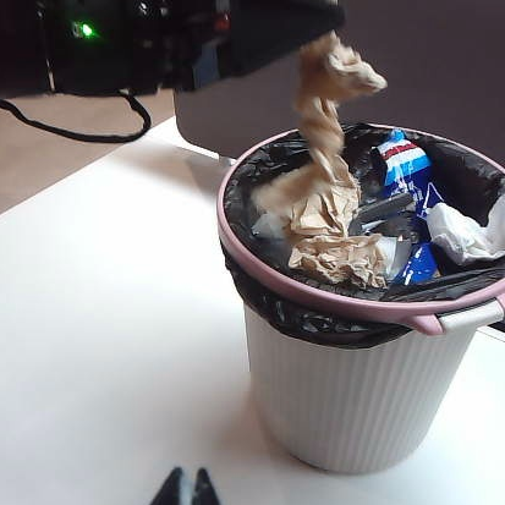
From the fingertips, the distance to the trash can comes to 37.5 cm.
